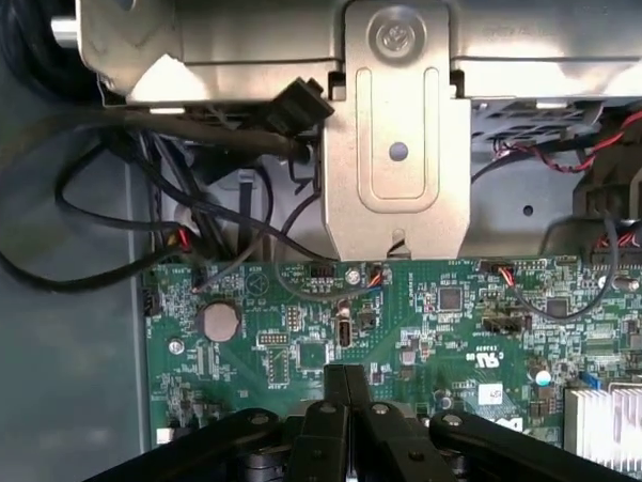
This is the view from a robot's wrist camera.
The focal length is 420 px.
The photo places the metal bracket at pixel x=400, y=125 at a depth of 14 centimeters.
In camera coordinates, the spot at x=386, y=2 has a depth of 14 centimeters.
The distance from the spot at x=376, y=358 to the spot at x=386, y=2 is 17 centimeters.
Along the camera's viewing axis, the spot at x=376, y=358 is 23 centimeters out.
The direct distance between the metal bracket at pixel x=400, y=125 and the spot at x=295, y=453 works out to 10 centimeters.
